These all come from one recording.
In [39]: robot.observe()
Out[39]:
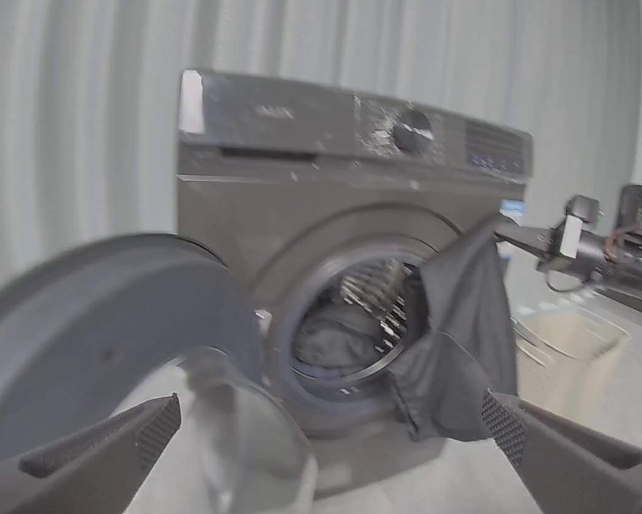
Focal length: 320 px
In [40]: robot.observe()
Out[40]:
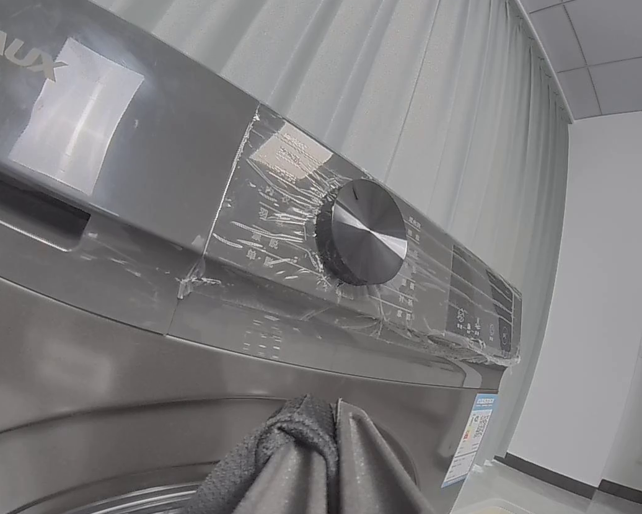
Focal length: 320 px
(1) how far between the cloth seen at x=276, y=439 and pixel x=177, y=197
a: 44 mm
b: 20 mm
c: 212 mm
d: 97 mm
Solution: d: 97 mm
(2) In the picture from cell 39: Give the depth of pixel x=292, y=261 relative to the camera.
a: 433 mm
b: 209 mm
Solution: a: 433 mm
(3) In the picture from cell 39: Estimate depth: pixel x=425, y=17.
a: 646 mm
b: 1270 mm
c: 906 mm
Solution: c: 906 mm
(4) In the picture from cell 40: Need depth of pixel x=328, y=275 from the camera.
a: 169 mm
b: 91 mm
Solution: a: 169 mm
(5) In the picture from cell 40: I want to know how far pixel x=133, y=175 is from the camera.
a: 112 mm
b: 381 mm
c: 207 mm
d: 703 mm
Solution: a: 112 mm
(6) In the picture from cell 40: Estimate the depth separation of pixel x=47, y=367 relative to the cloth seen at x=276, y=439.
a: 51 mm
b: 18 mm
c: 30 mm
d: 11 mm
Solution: c: 30 mm
